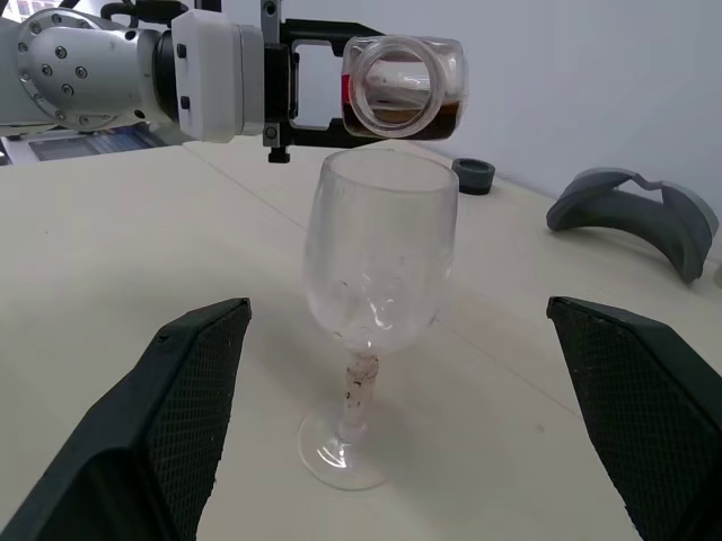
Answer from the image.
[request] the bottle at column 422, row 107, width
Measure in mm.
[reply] 53 mm
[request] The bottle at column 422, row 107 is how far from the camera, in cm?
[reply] 18.3 cm
